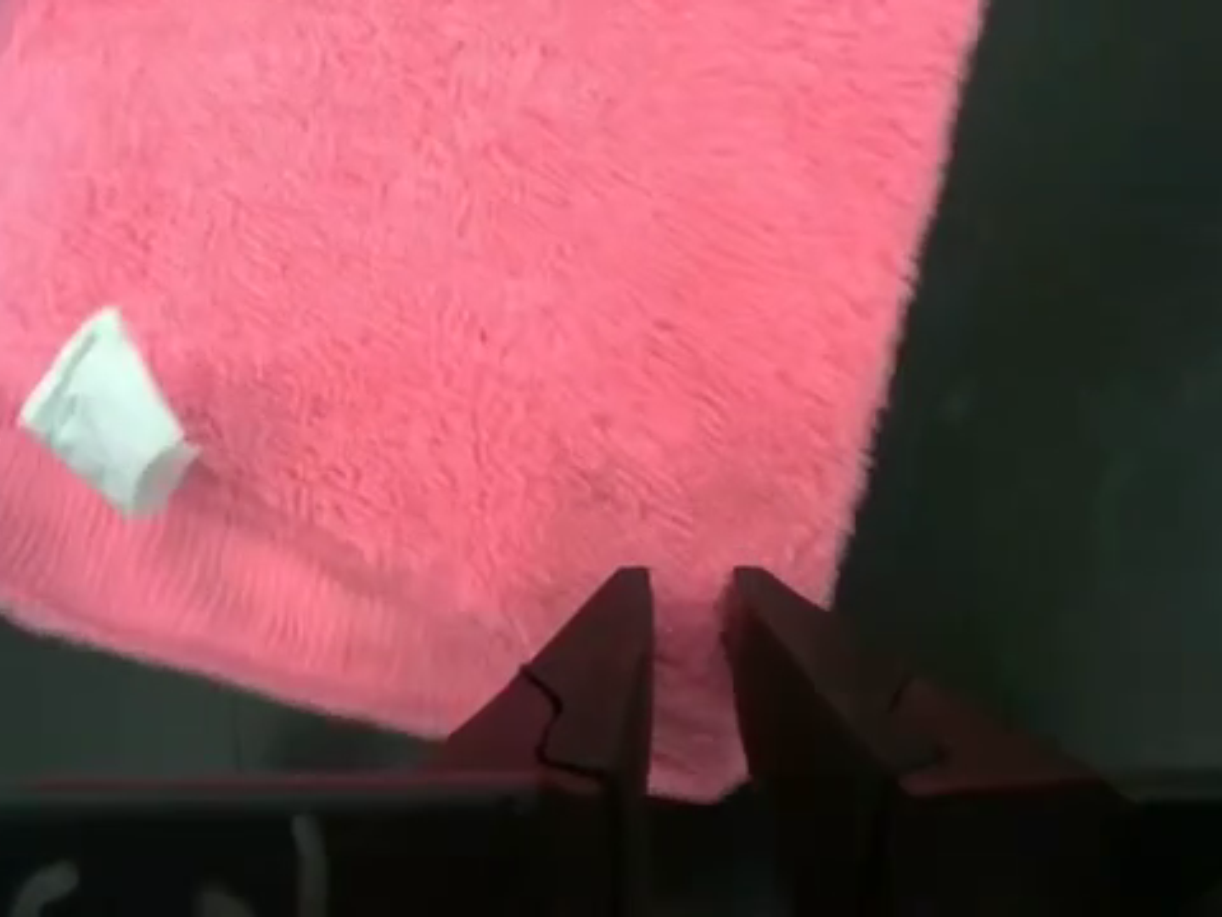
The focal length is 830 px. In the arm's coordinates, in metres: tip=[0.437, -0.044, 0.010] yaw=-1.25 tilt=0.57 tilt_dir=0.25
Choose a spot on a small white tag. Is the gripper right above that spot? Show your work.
Small white tag: pixel (110, 421)
Spot straight below the gripper: (687, 613)
Gap right in the picture ≈ -0.082 m
Gap up in the picture ≈ 0.027 m
Picture right, in the arm's axes = (cos(yaw), sin(yaw)) = (cos(-1.25), sin(-1.25)) = (0.315, -0.949)
Picture up, in the arm's axes = (-sin(yaw), cos(yaw)) = (0.949, 0.315)
Move = gap right · picture right + gap up · picture up = -0.082 · (0.315, -0.949) + 0.027 · (0.949, 0.315) = (0.000, 0.086) m
Target = tip + move = (0.437, -0.044) + (0.000, 0.086) = (0.437, 0.042) m
Length of the move = √(0.000² + 0.086²) = 0.086 m
Lined up (within 0.02 m)? 0.086 ≥ 0.02, so no
